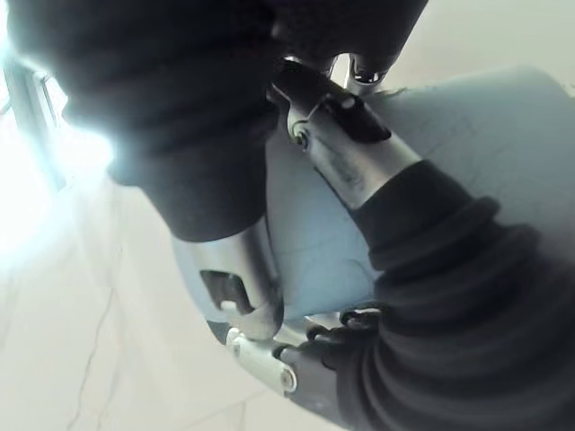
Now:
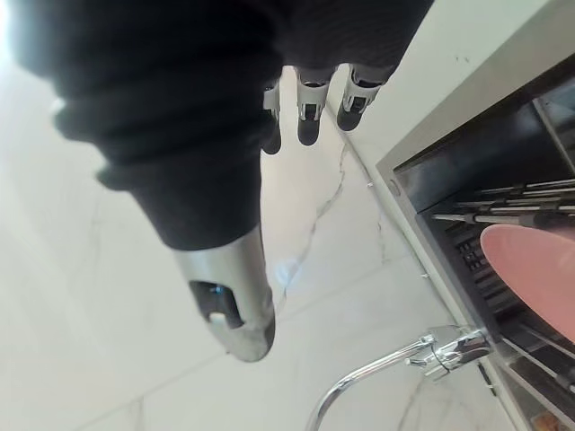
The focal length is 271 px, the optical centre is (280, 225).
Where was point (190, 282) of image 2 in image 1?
on the gripper
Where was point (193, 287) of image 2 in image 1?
on the gripper
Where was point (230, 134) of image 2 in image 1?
on the gripper
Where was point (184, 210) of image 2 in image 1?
on the gripper
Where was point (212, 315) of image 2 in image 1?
on the gripper
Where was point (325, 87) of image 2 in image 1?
moved
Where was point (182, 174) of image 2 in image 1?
on the gripper
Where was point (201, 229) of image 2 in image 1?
on the gripper
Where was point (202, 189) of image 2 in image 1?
on the gripper
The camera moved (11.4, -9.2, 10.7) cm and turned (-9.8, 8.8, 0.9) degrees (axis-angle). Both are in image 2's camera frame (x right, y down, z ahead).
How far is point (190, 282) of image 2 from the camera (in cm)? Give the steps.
Same point in image 1: it moves with the camera, so can't triangulate
Depth: about 6.3 cm
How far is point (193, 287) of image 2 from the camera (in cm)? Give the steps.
Same point in image 1: it moves with the camera, so can't triangulate
Depth: about 6.4 cm
